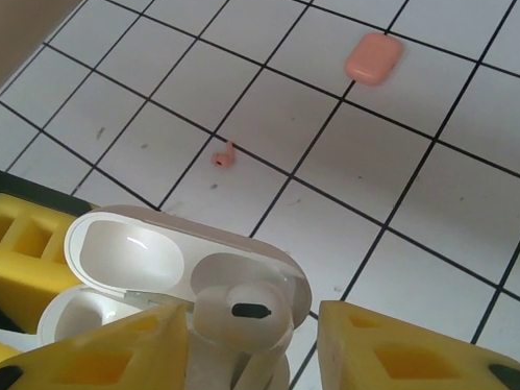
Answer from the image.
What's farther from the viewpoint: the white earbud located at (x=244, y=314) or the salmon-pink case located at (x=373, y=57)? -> the salmon-pink case
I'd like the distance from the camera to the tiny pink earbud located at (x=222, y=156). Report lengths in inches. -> 16.7 in
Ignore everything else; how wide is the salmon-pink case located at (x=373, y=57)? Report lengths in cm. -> 4.5 cm
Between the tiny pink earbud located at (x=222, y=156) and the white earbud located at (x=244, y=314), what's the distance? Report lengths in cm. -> 33.5 cm
